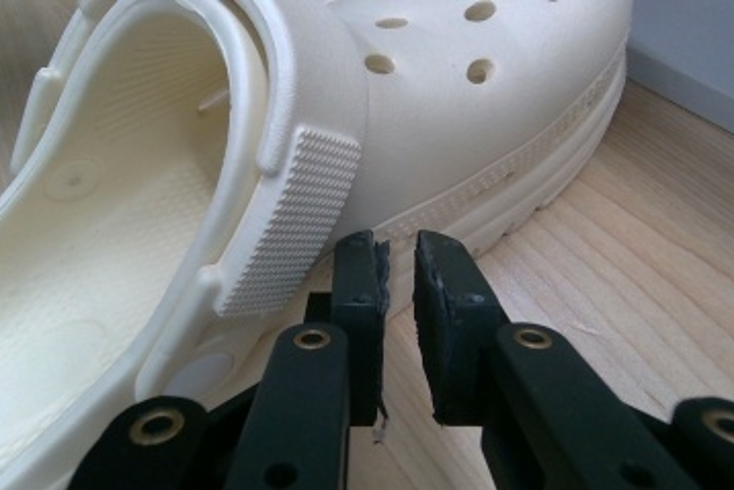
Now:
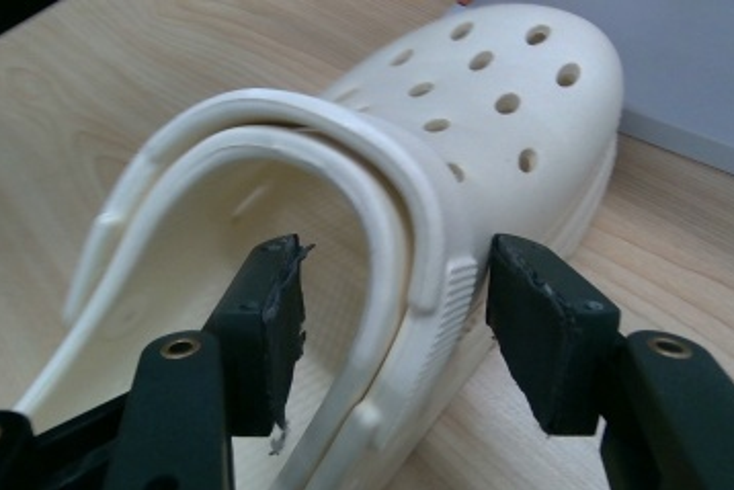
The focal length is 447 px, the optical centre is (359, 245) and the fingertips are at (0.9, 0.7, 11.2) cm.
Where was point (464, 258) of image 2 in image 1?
[338, 135]
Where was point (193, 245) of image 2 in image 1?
[147, 123]
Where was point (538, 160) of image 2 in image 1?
[493, 73]
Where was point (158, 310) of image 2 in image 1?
[110, 183]
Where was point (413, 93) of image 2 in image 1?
out of view
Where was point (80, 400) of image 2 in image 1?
[19, 250]
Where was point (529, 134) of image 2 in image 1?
[491, 44]
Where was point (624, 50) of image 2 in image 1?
out of view
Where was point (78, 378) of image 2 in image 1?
[17, 228]
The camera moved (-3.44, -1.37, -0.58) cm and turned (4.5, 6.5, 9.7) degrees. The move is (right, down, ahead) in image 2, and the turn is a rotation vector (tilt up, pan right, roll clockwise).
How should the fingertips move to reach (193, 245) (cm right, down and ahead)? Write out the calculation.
Same point in image 1: (147, 123)
Lens distortion: small
With the camera's turn undone = (147, 123) rotated by (-4.5, -6.5, -9.7) degrees = (69, 197)
Parallax in x = 69 − 193 = -124 px
Pixels from centre = 69 − 359 = -290 px
Depth = (focal length × move right − pixels from centre × move ahead) ÷ parallax = (447 × (-3.44) − (-290) × (-0.58)) ÷ (-124) = (-1537.68 − 168.2) ÷ (-124) = -1705.88 ÷ (-124) = 13.8 cm
Right of the camera = (x − centre x) × depth ÷ focal length = (193 − 359) × 13.8 ÷ 447 = -5.1 cm
Down from the camera = (y − centre y) × depth ÷ focal length = (245 − 245) × 13.8 ÷ 447 = 0.0 cm
From the fingertips = (right, down, depth) − fingertips = (-5.1, 0.0, 13.8) − (0.9, 0.7, 11.2) = (-6.0, -0.7, 2.6) cm
Between the fingers? no
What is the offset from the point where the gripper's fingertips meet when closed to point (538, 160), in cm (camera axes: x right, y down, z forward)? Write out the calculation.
Same point in image 1: (493, 73)
Lens distortion: small
With the camera's turn undone = (493, 73) rotated by (-4.5, -6.5, -9.7) degrees = (411, 101)
Parallax in x = 411 − 538 = -127 px
Pixels from centre = 411 − 359 = 52 px
Depth = (focal length × move right − pixels from centre × move ahead) ÷ parallax = (447 × (-3.44) − 52 × (-0.58)) ÷ (-127) = (-1537.68 − (-30.16)) ÷ (-127) = -1507.52 ÷ (-127) = 11.9 cm
Right of the camera = (x − centre x) × depth ÷ focal length = (538 − 359) × 11.9 ÷ 447 = 4.8 cm
Down from the camera = (y − centre y) × depth ÷ focal length = (160 − 245) × 11.9 ÷ 447 = -2.3 cm
From the fingertips = (right, down, depth) − fingertips = (4.8, -2.3, 11.9) − (0.9, 0.7, 11.2) = (3.9, -3.0, 0.7) cm
Between the fingers? no
